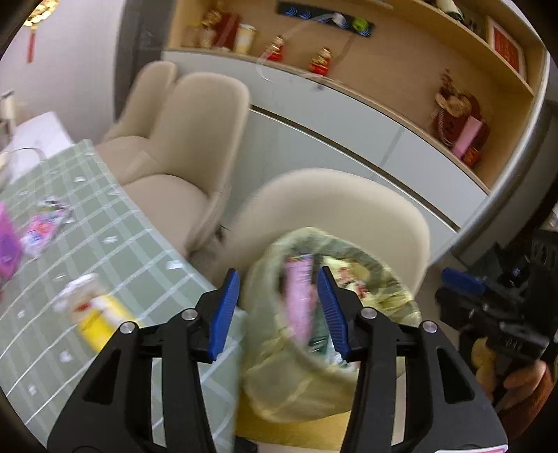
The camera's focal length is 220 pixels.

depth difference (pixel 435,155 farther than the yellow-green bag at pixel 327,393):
38 cm.
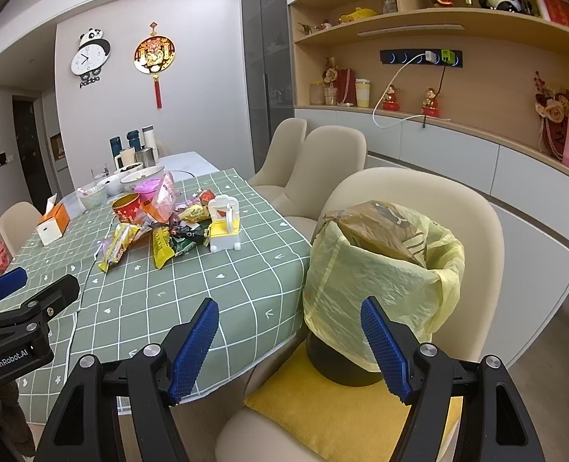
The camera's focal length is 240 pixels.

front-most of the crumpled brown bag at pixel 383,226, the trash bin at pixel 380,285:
The trash bin.
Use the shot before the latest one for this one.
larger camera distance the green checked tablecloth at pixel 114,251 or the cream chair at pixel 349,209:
The cream chair.
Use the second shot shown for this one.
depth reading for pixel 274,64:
149 cm.
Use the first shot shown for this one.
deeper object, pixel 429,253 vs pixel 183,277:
Pixel 429,253.
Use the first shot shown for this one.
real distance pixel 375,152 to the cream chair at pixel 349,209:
48 cm.
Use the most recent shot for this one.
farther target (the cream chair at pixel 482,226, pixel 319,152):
Pixel 319,152.
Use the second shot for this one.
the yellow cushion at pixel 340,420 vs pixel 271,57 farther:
Pixel 271,57.
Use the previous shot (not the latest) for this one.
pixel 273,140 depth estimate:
82 cm.
